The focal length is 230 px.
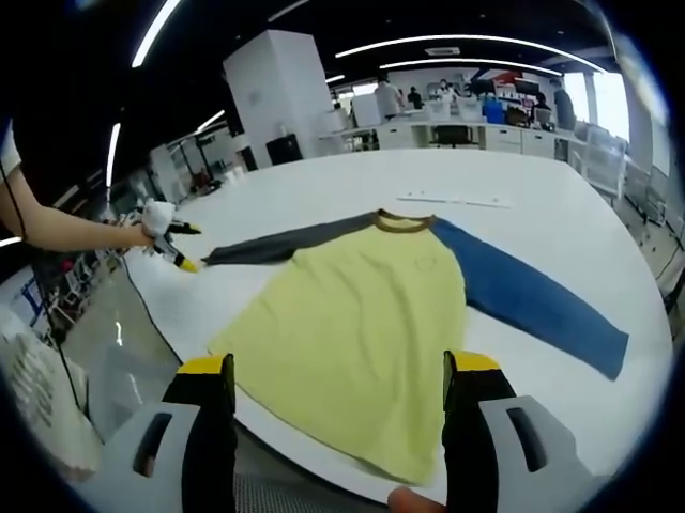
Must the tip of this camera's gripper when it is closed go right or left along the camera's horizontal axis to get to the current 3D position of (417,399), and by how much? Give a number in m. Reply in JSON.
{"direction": "right", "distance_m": 0.069}

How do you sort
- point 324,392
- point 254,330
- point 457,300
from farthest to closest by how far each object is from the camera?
point 254,330 → point 457,300 → point 324,392

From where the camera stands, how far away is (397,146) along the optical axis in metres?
2.159

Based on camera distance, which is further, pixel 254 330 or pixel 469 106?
pixel 469 106

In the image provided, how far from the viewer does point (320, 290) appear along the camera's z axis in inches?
14.13

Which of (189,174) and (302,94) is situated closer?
(302,94)

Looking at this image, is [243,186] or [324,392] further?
[243,186]

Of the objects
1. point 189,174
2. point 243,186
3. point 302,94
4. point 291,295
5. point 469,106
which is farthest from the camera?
point 189,174

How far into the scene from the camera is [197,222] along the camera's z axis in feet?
3.021

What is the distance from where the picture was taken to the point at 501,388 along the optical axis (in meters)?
0.063

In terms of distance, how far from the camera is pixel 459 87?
4.330 m

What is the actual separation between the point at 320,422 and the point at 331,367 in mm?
72

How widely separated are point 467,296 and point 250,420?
12.58 inches

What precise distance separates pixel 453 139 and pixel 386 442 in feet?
11.127

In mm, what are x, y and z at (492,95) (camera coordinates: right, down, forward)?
(3808, -3980, 3499)

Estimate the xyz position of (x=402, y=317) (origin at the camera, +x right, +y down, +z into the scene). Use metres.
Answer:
(0.083, 0.079, 0.276)

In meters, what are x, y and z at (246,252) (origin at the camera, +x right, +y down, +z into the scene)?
(-0.223, -0.010, 0.523)

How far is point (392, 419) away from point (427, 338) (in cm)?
10.0

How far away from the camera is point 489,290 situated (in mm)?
265

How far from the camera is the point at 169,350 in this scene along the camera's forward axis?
31.6 cm

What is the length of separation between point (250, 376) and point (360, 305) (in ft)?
0.598

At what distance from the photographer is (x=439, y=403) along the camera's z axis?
0.173m

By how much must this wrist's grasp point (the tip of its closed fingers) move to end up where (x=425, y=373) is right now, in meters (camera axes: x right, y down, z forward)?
(0.079, 0.066, 0.073)

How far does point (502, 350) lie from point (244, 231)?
683 millimetres

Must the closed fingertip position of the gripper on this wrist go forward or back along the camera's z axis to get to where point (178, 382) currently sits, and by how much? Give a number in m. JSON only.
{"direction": "back", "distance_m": 0.058}

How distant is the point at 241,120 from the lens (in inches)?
110.03

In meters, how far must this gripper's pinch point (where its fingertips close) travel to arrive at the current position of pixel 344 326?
0.169
